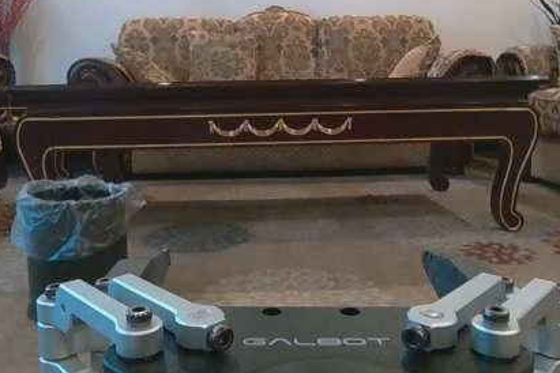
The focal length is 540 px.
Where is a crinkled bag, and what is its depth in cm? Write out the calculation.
Pixel: (67, 219)
Endpoints: (14, 223), (136, 212)
Size in the image = sqrt((136 - 14)**2 + (223 - 212)**2) = 122 px
True size ~ 26.0 cm
Distance = focal length * true size / size in the image = 540 * 26.0 / 122 = 115.1 cm
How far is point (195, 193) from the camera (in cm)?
251.0
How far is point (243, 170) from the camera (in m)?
2.882
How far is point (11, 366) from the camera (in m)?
0.947
